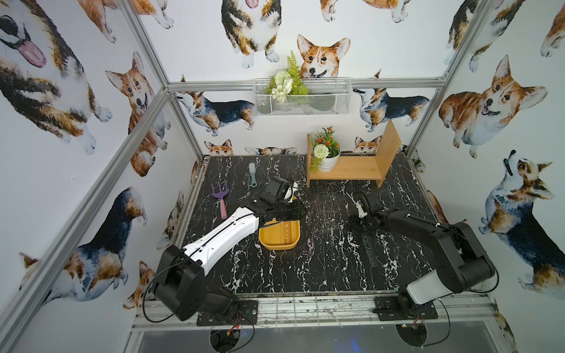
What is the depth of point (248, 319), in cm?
73.7
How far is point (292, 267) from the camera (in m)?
0.850
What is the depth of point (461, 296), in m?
0.806
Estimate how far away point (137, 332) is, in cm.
72.3
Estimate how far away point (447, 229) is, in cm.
50.3
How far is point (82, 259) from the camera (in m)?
0.566
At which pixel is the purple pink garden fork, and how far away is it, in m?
(221, 193), 1.081 m
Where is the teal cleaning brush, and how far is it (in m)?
(252, 166), 1.179 m
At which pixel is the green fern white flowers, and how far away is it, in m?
(285, 83), 0.802 m
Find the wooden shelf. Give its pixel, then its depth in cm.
(348, 167), 107.9 cm
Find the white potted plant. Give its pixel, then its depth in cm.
(328, 163), 98.8 cm
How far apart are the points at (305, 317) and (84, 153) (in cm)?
81.3
